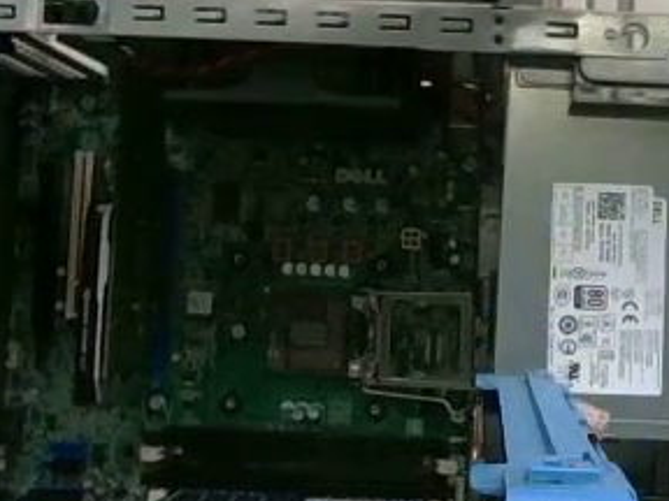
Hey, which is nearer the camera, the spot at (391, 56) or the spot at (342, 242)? the spot at (391, 56)
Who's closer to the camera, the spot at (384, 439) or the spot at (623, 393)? the spot at (623, 393)
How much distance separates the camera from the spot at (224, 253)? 49.6 cm
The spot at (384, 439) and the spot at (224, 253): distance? 12.7 cm
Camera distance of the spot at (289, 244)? 48.3 cm
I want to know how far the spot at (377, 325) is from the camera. 47.6 cm
